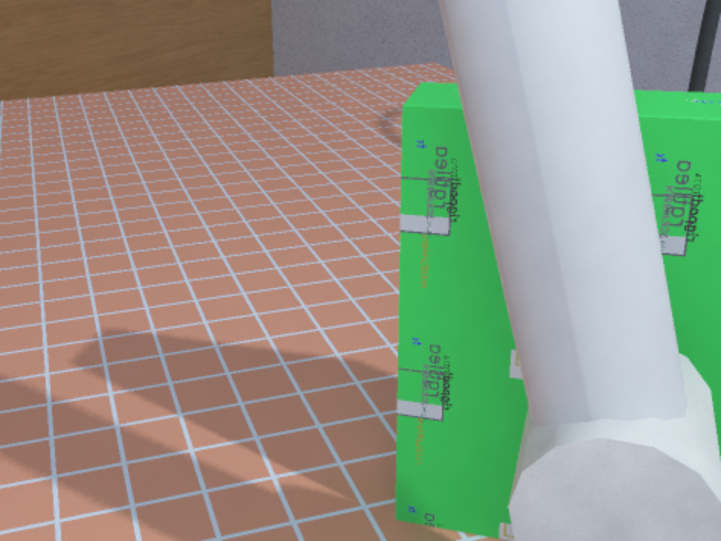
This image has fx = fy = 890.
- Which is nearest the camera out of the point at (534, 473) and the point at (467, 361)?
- The point at (534, 473) is the nearer one.
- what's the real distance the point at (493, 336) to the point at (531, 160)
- Around 7.5 in, point to point.
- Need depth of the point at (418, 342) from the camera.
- I'd estimate 20.2 in.
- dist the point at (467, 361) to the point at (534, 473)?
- Looks like 5.9 in.
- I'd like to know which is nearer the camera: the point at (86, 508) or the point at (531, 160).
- The point at (531, 160) is closer.
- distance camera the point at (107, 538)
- Close to 21.5 in.
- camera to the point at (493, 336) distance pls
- Estimated at 19.7 in.
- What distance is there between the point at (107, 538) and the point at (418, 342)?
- Straight line: 8.9 in.
